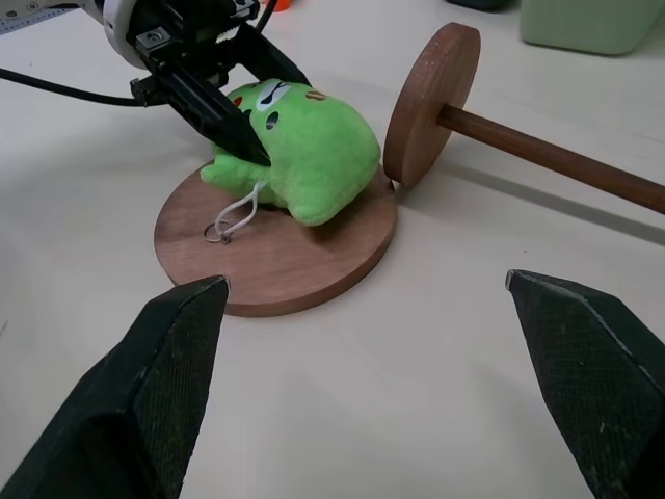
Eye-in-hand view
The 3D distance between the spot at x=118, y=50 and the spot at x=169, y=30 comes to 3 centimeters.
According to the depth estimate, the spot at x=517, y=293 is 10 centimeters from the camera.
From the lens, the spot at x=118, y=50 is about 22 centimeters away.
